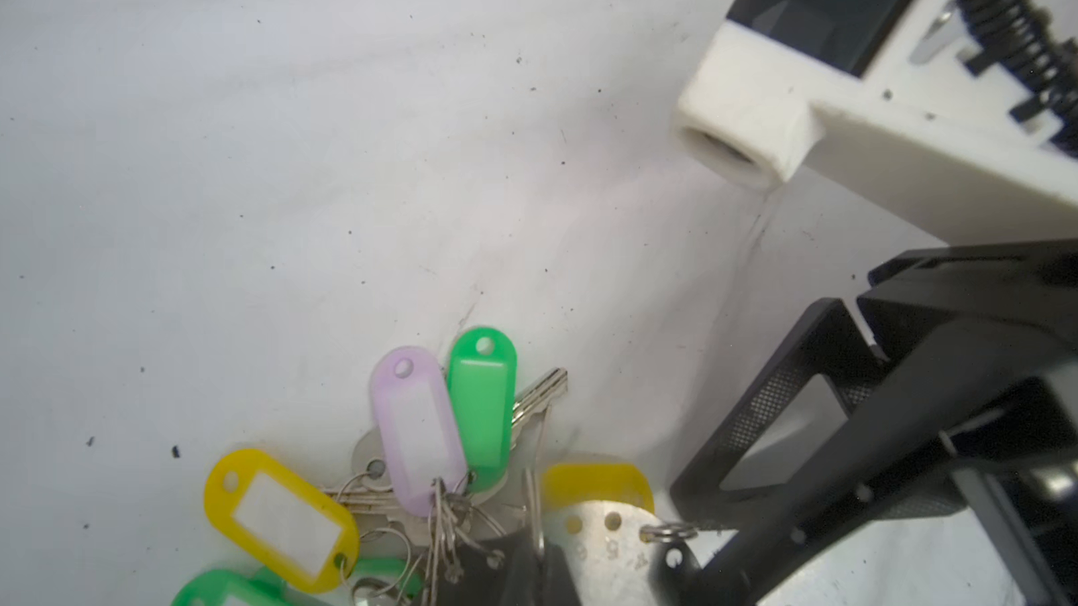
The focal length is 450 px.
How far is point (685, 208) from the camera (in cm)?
18.2
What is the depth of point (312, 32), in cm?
17.4
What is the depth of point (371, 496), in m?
0.133
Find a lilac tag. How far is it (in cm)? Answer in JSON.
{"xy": [419, 434], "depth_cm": 13.9}
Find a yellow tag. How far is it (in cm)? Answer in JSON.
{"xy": [283, 517], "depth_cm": 12.5}
